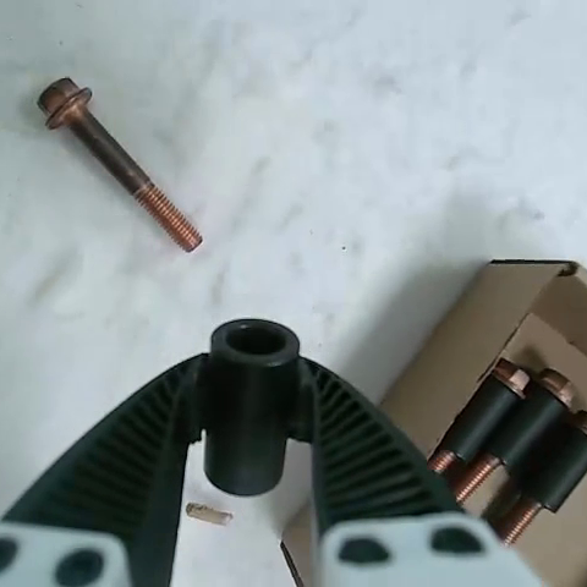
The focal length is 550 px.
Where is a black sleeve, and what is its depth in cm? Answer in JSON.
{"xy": [251, 422], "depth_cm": 12.3}
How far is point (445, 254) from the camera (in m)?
0.236
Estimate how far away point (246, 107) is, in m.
0.214
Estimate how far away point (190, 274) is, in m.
0.216
